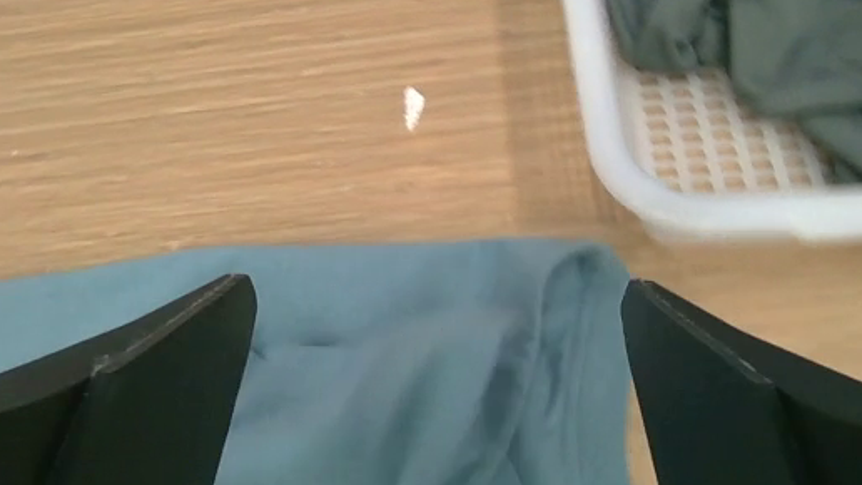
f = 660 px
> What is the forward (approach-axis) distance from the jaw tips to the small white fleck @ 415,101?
0.210 m
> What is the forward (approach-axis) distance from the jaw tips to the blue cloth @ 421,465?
0.018 m
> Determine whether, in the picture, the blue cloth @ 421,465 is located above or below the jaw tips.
below
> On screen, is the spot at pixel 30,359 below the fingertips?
yes
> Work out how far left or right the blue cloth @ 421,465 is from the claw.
0.008 m left
